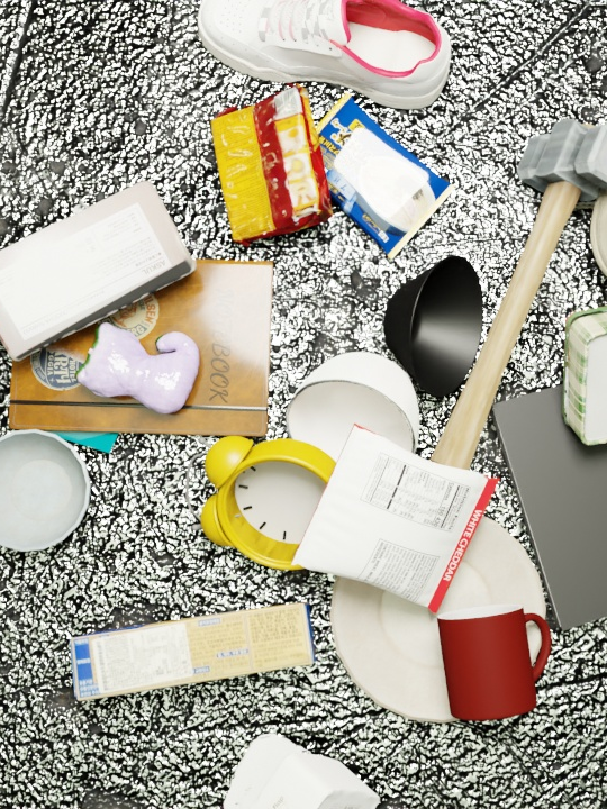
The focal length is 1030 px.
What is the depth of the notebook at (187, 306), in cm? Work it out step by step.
Endpoints: (12, 363), (269, 363)
True span ≈ 23.5 cm
Apparent span = 269 − 12 = 257 px
Depth = focal length × true span ÷ apparent span = 1030 × 23.5 ÷ 257 = 94.2 cm
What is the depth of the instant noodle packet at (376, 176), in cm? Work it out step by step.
Endpoints: (321, 121), (428, 219)
True span ≈ 13.5 cm
Apparent span = √((428 − 321)² + (219 − 121)²) = 145 px
Depth = focal length × true span ÷ apparent span = 1030 × 13.5 ÷ 145 = 95.9 cm
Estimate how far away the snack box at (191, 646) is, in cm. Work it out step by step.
Endpoints: (72, 669), (310, 632)
True span ≈ 21.1 cm
Apparent span = √((310 − 72)² + (669 − 632)²) = 241 px
Depth = focal length × true span ÷ apparent span = 1030 × 21.1 ÷ 241 = 90.2 cm
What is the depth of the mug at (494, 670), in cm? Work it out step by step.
Endpoints: (494, 606), (494, 720)
True span ≈ 9.6 cm
Apparent span = 720 − 606 = 114 px
Depth = focal length × true span ÷ apparent span = 1030 × 9.6 ÷ 114 = 86.7 cm
